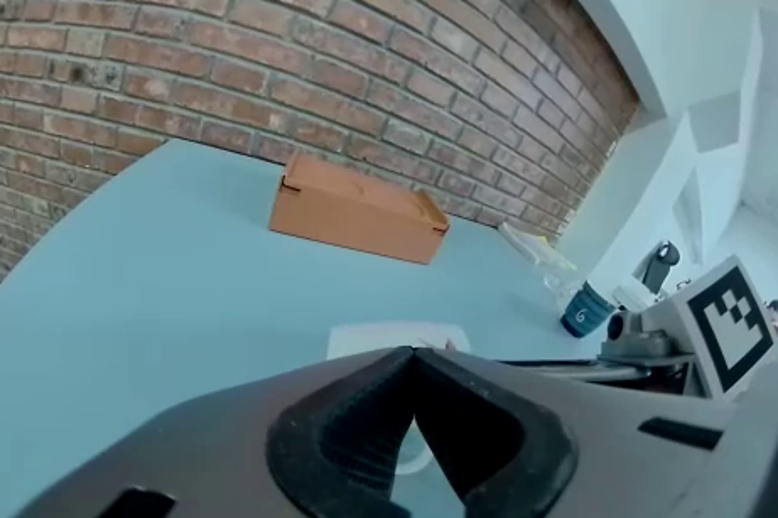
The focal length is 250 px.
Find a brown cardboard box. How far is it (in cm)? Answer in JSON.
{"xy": [328, 203], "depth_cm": 30.0}
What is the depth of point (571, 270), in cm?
70.8
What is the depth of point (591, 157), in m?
0.759
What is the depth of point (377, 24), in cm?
39.9
